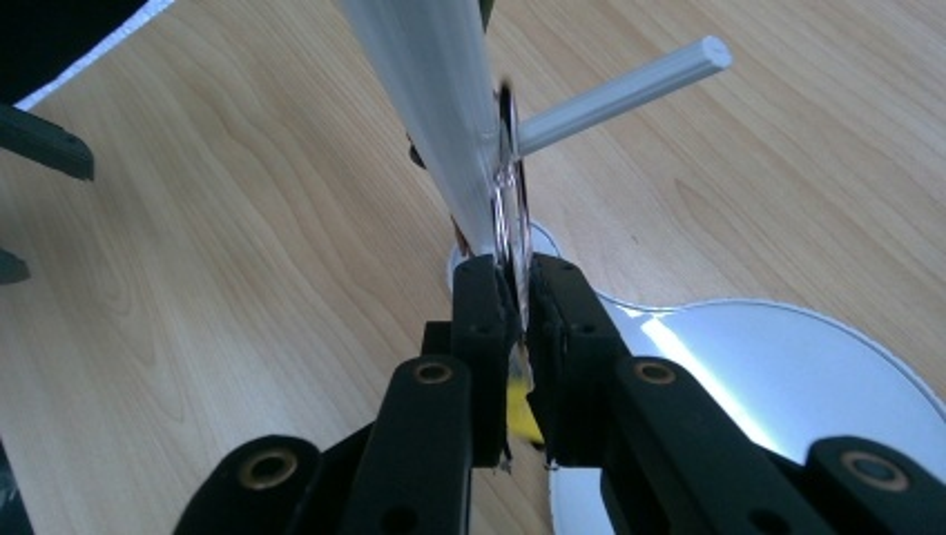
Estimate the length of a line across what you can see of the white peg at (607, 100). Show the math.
Physical span ≈ 4.2 cm
Endpoints: (520, 139), (726, 48)
Span in the image = √((726 − 520)² + (139 − 48)²) = 225 px
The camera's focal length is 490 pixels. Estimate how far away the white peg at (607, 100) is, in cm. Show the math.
Depth = focal length × physical span ÷ span in the image = 490 × 4.2 ÷ 225 = 9.1 cm
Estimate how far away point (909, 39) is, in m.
0.249
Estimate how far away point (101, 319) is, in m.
0.289
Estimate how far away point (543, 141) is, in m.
0.096
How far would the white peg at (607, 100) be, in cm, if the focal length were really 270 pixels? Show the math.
Depth = focal length × physical span ÷ span in the image = 270 × 4.2 ÷ 225 = 5.0 cm
